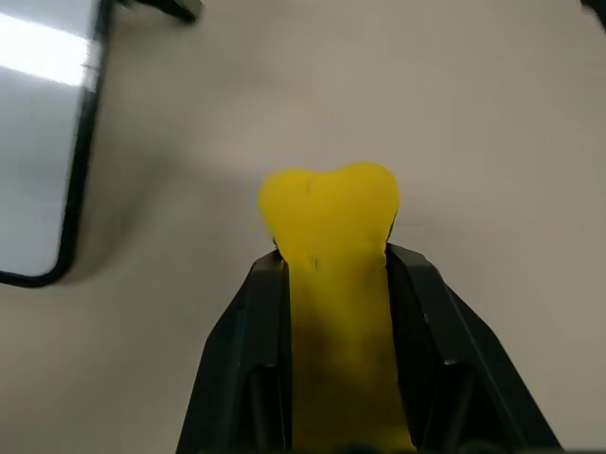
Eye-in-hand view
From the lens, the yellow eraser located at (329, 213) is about 0.095 m away.
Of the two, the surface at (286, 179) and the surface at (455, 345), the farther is the surface at (286, 179).
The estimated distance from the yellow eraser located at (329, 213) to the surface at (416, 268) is 0.025 m.
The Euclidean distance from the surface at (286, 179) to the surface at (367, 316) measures 0.040 m.
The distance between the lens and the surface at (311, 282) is 0.089 m.
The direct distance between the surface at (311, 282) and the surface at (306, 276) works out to 0.002 m.
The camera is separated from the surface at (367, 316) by 0.087 m.
